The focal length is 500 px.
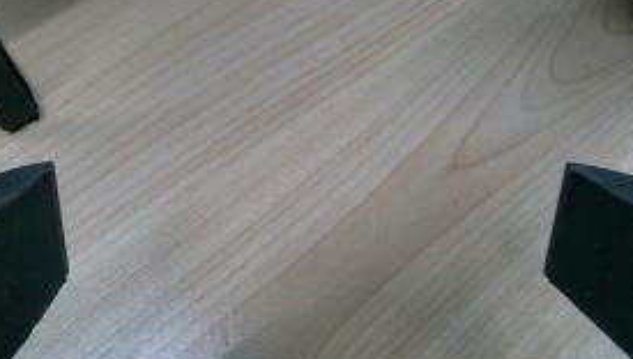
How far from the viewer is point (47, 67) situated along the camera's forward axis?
0.280 metres

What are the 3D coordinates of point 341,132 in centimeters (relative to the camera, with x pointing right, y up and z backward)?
(1.1, 2.2, -23.5)

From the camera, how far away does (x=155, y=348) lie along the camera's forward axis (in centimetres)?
18.1

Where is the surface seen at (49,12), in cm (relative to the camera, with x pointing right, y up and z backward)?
(-18.2, 11.4, -31.6)

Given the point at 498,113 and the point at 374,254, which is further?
the point at 498,113

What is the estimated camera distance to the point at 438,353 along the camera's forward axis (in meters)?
0.176

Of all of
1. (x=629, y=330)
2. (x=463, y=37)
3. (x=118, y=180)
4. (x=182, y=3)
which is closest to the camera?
(x=629, y=330)

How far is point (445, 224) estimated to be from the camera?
8.05 inches

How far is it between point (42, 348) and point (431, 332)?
5.66 inches

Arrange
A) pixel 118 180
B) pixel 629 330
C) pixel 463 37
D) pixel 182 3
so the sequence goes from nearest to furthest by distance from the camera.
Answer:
pixel 629 330 → pixel 118 180 → pixel 463 37 → pixel 182 3

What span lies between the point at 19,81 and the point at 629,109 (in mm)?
291

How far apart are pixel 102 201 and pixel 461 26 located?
0.203 meters

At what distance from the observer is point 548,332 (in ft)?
0.583

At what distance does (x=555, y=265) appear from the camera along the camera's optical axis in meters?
0.101

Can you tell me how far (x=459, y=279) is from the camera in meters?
0.191

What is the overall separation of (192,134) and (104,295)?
0.286 ft

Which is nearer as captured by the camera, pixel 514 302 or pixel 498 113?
pixel 514 302

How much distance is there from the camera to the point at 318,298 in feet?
0.623

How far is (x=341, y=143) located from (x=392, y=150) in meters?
0.023

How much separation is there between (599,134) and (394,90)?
8.7 cm

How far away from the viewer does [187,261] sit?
0.202 meters

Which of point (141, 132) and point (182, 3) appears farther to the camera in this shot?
point (182, 3)

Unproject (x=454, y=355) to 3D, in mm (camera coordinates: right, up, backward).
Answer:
(45, -58, -175)
